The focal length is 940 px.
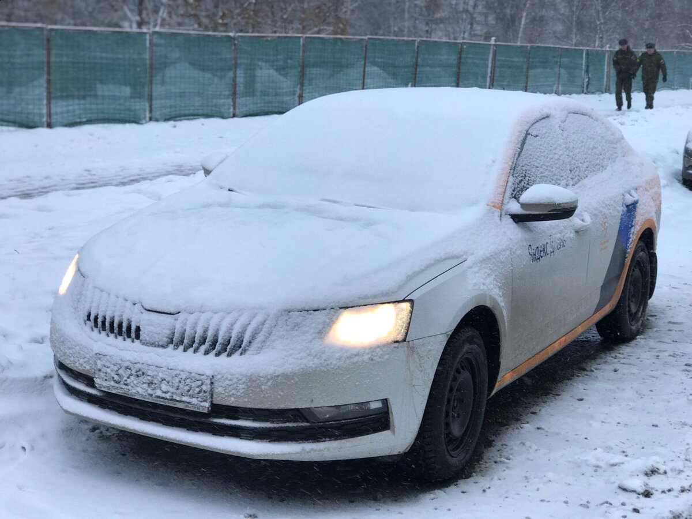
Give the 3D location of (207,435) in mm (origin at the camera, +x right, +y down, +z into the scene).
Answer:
(-511, 647, 3473)

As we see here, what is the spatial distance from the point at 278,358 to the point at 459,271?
92cm

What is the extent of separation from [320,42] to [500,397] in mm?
17340

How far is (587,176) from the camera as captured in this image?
5316 mm

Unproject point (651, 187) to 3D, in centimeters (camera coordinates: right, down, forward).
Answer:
(200, -47, 616)

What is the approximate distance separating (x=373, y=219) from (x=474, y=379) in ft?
2.70

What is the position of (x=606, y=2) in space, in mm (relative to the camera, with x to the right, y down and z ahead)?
(16366, -16149, 59125)

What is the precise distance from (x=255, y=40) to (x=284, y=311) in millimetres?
17346

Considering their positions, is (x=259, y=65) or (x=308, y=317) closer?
(x=308, y=317)

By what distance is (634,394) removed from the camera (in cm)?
514

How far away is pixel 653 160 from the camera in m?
13.9

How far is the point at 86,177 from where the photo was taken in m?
11.6

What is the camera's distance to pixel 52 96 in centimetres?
1639

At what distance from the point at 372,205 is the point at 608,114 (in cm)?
2081

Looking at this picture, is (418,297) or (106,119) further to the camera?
(106,119)

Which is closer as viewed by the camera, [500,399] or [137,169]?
[500,399]

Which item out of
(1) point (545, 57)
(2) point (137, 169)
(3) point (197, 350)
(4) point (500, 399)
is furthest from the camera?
(1) point (545, 57)

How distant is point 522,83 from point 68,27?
16077mm

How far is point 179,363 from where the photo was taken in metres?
3.41

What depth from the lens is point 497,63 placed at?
27.6 metres

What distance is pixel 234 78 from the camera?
64.7 feet

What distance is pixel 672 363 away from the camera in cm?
570

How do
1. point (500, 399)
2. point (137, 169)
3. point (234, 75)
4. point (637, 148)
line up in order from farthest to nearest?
point (234, 75)
point (637, 148)
point (137, 169)
point (500, 399)
